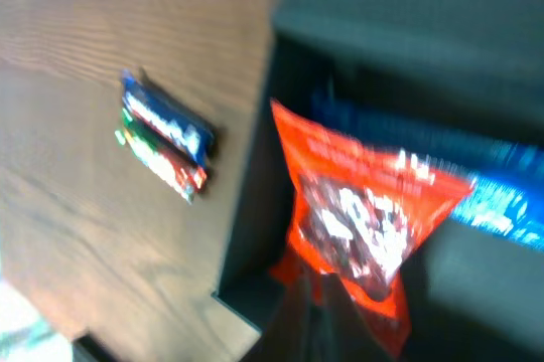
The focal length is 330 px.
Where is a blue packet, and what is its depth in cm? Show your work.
Pixel: (177, 124)
Edge pixels: (156, 131), (176, 104)
Size in the image = √((176 − 156)² + (131 − 104)²) = 34 px
Physical size ≈ 3.4 cm
Distance from the camera = focal length × physical size ÷ size in the image = 330 × 3.4 ÷ 34 = 33.0 cm
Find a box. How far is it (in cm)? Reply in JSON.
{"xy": [504, 307], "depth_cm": 20.2}
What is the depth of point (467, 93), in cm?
19.9
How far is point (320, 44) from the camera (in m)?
0.179
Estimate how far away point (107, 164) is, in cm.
42.1
